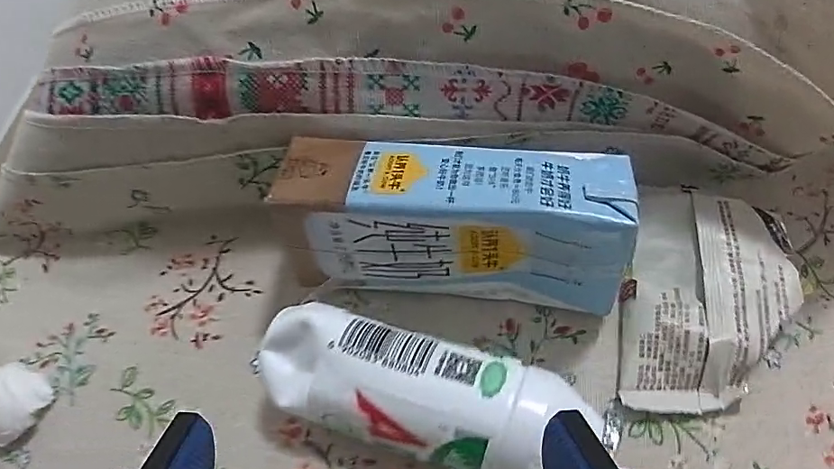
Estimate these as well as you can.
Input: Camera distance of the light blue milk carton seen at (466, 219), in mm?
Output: Maybe 166 millimeters.
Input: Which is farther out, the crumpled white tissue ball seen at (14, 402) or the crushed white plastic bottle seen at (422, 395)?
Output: The crumpled white tissue ball is more distant.
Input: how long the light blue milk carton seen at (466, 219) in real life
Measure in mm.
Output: About 104 millimeters, I think.
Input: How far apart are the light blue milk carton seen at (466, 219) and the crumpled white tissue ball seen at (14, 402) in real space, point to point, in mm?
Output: About 205 millimeters, straight-line.
